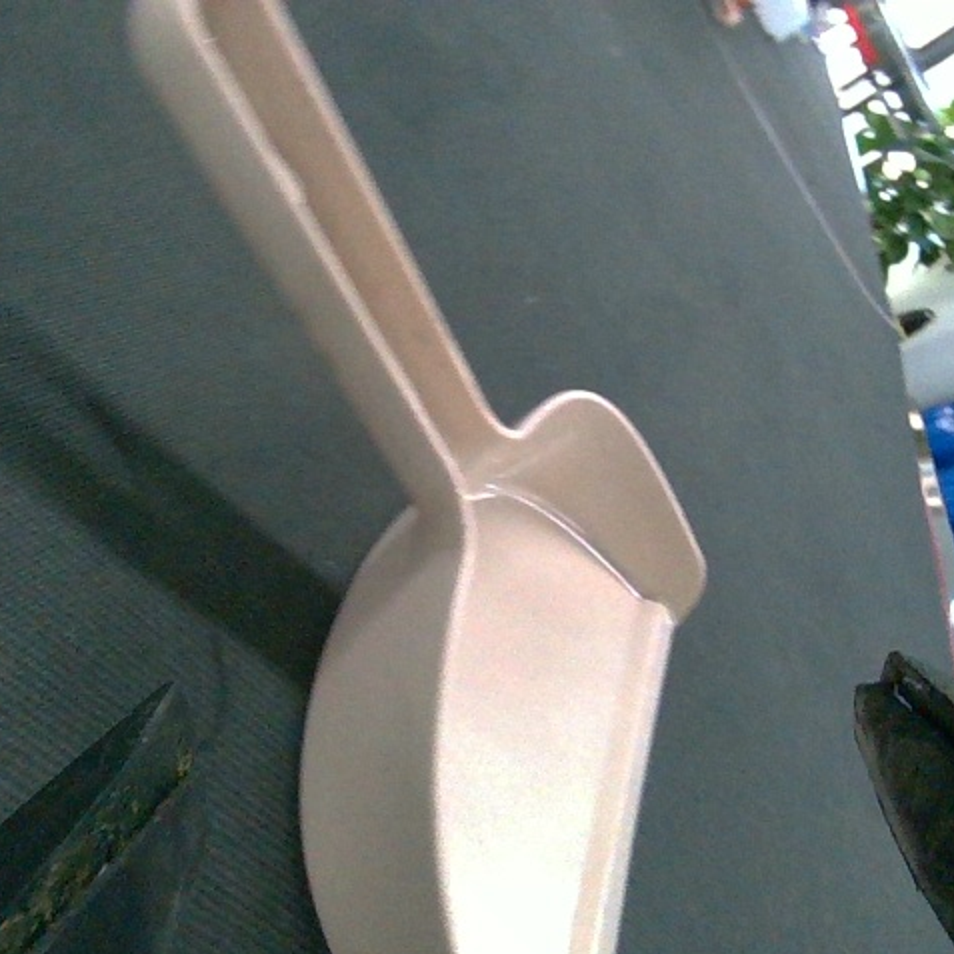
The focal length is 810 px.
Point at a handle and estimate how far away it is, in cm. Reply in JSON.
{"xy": [235, 75], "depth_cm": 15.2}
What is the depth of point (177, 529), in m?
0.203
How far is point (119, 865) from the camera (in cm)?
7.8
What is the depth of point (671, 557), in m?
0.340
